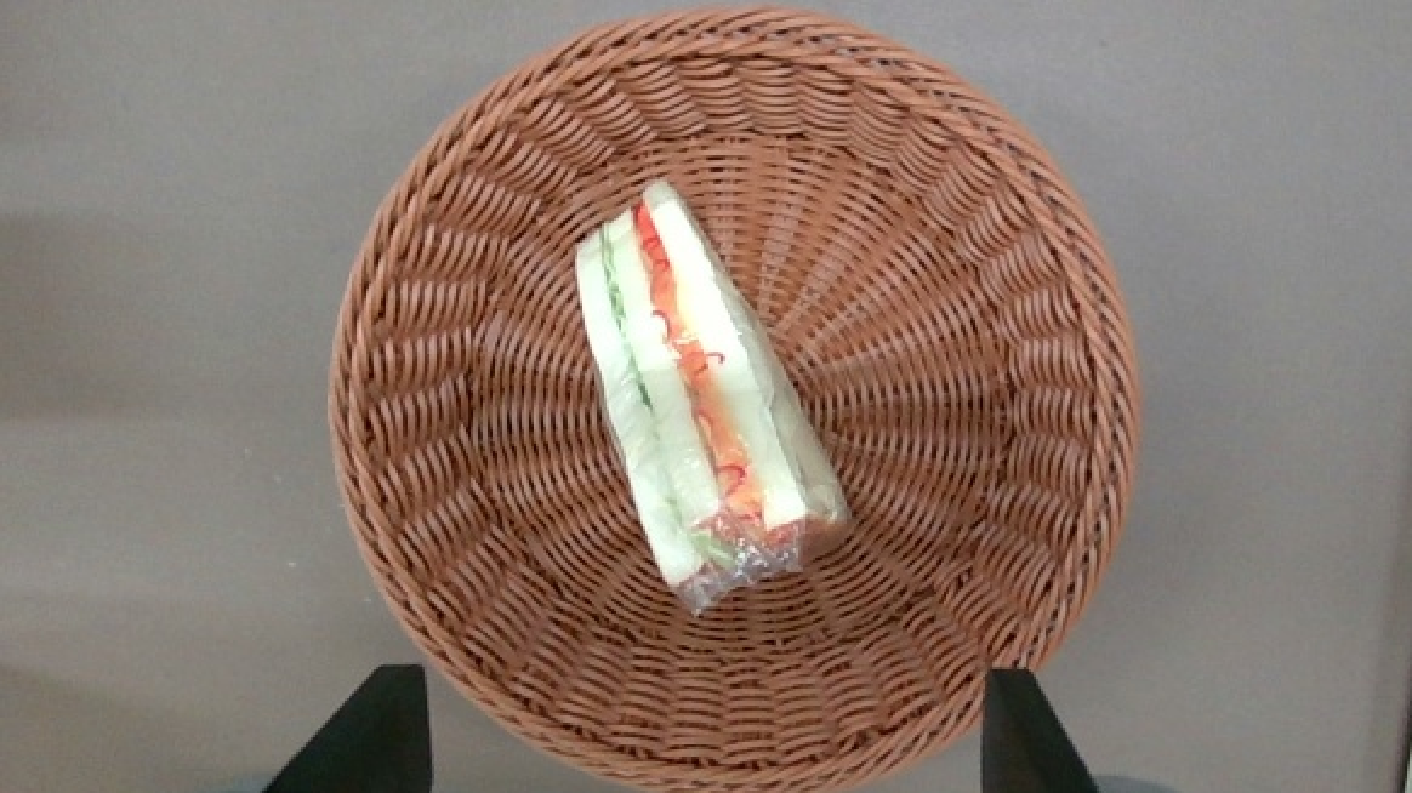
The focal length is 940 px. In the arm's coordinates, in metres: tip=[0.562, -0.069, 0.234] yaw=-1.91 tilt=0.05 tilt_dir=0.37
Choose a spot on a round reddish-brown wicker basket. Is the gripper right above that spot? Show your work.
Round reddish-brown wicker basket: pixel (918, 260)
Spot straight below the gripper: (750, 518)
Gap right in the image: about 0.060 m
Gap up in the image: about 0.072 m
Image right, in the arm's axes = (cos(yaw), sin(yaw)) = (cos(-1.91), sin(-1.91)) = (-0.333, -0.943)
Image up, in the arm's axes = (-sin(yaw), cos(yaw)) = (0.943, -0.333)
Move = gap right * image right + gap up * image up = 0.060 * (-0.333, -0.943) + 0.072 * (0.943, -0.333) = (0.048, -0.081) m
Target = tip + move = (0.562, -0.069) + (0.048, -0.081) = (0.610, -0.150) m
Distance to move = sqrt(0.048^2 + (-0.081)^2) = 0.094 m
Lined up (within 0.02 m)? 0.094 >= 0.02, so no
